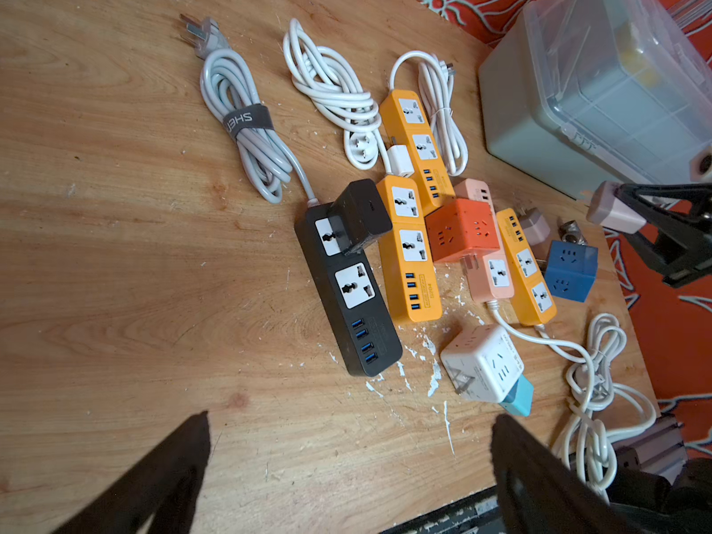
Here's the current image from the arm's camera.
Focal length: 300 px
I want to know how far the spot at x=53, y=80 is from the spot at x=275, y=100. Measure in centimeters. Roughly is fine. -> about 18 cm
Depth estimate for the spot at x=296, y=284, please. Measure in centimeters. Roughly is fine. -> about 29 cm
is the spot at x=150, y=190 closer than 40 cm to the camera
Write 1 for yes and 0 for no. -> 1
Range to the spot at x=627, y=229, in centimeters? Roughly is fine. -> about 33 cm
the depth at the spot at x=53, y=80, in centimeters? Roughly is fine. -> about 22 cm
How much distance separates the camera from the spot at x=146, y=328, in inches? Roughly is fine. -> about 9 in
